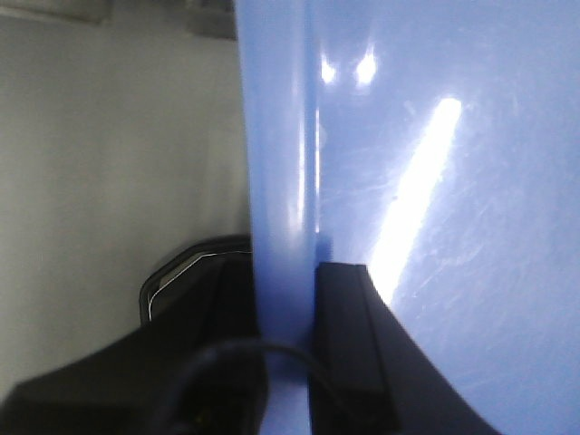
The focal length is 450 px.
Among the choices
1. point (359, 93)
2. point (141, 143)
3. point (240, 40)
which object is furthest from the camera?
point (141, 143)

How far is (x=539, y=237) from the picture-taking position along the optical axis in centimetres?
17.0

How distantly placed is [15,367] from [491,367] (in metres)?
1.229

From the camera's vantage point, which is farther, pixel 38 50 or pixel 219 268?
pixel 38 50

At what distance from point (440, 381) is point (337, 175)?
89mm

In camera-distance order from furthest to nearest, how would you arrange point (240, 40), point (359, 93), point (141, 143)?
1. point (141, 143)
2. point (359, 93)
3. point (240, 40)

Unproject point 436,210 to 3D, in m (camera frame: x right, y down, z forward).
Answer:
(0.055, 0.005, 0.157)

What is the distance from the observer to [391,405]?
2.46 inches

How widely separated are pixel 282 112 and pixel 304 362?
0.173 feet

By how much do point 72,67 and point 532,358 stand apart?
3.078 feet

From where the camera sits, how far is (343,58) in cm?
14.0

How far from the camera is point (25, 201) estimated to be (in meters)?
1.079

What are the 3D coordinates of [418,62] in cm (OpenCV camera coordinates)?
(4.3, -4.2, 14.1)

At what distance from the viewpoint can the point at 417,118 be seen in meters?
0.145

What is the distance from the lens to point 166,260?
103.4 cm

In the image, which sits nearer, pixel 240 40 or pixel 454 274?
pixel 240 40

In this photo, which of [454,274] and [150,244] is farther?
[150,244]

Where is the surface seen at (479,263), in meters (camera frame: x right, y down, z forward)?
(0.075, 0.024, 0.168)

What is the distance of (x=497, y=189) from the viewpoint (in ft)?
0.527

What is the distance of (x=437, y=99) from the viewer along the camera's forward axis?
14.6 centimetres

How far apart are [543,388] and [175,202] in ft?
2.845

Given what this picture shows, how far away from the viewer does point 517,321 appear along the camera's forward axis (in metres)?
0.179

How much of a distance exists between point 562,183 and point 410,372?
13.3cm
